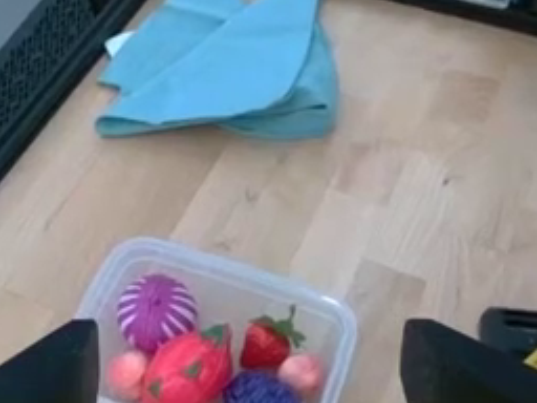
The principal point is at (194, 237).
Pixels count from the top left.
Input: I need the 3D location of the purple-and-white striped ball in the camera's coordinate frame (x right, y down, z forward). What is it in m?
Output: [-0.024, 0.047, 0.451]
